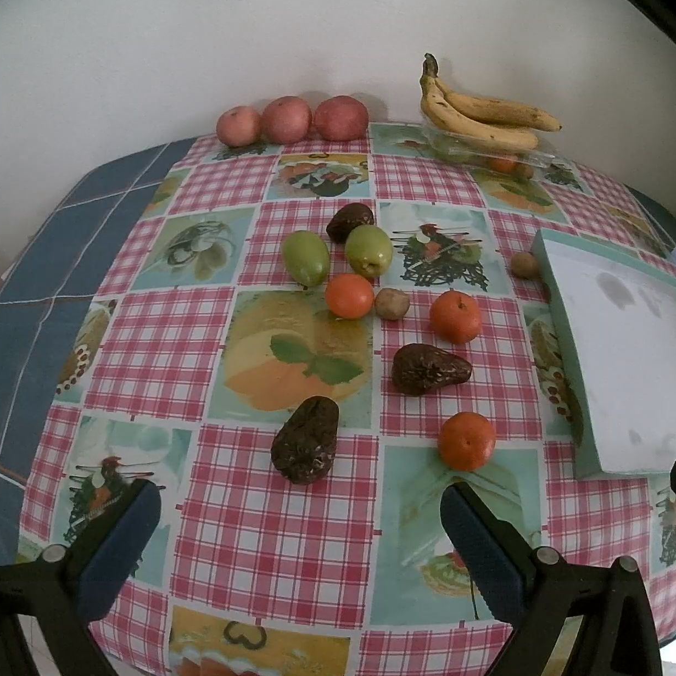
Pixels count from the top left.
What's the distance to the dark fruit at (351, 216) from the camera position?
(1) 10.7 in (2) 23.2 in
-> 1
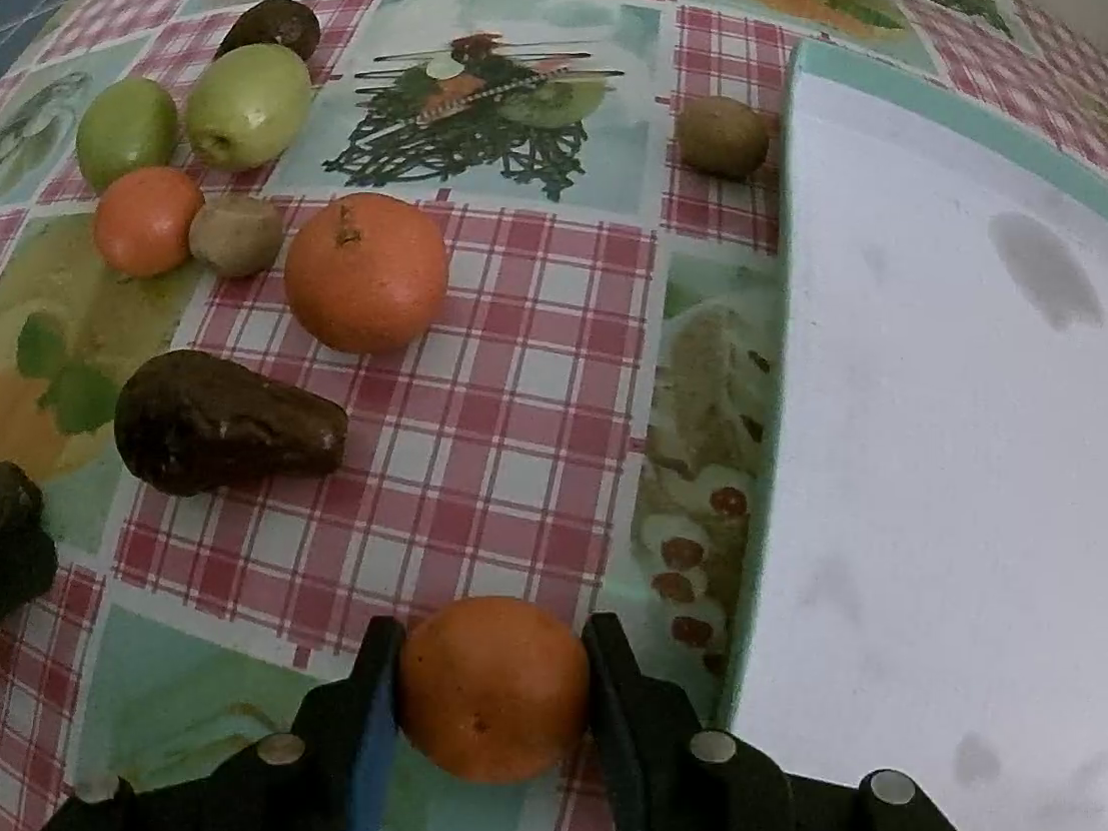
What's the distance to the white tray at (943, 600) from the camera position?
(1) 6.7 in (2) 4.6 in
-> 2
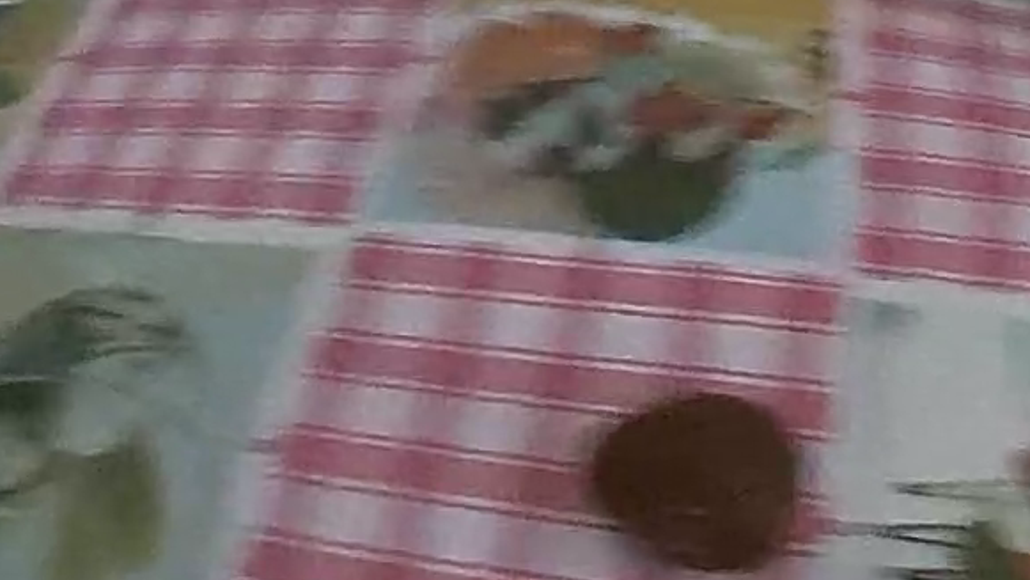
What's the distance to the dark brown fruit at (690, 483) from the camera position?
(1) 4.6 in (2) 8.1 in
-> 2
